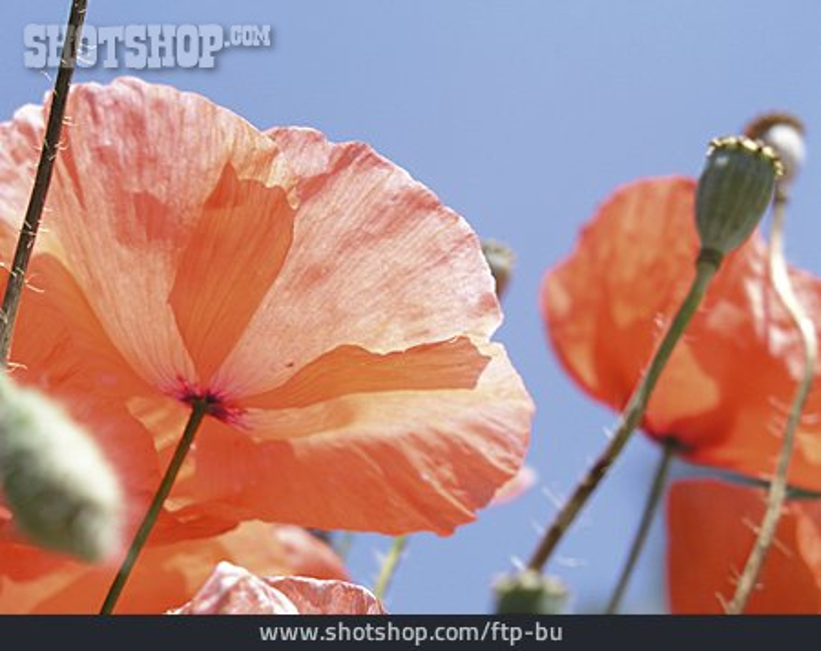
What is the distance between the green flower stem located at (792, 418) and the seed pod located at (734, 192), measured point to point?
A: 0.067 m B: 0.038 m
B
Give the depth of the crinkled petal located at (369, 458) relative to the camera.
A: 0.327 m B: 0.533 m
A
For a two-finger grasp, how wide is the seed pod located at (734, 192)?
0.012 m
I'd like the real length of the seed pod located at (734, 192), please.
0.020 m
